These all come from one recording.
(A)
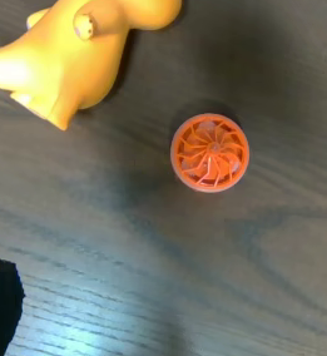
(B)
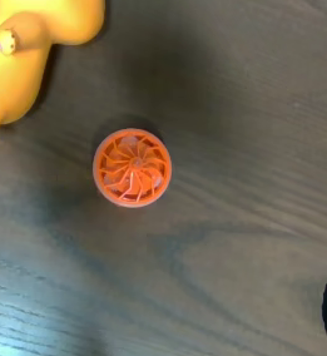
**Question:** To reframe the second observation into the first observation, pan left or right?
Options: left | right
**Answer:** left

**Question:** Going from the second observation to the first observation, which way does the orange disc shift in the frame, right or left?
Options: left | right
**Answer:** right

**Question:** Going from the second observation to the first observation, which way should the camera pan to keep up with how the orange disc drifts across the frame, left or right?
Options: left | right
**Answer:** right

